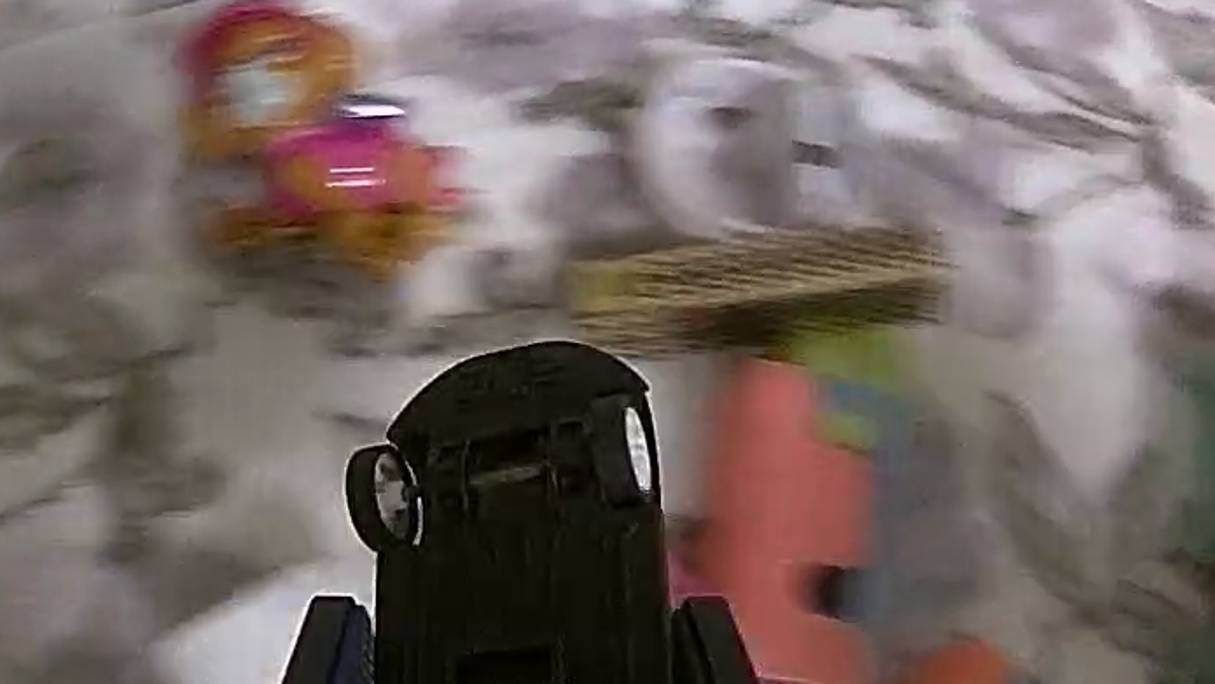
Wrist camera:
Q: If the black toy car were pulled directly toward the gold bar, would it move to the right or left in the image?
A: Right
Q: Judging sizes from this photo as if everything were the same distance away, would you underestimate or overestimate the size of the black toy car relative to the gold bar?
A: Overestimate
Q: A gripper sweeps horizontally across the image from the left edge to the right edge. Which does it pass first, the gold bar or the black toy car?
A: The black toy car
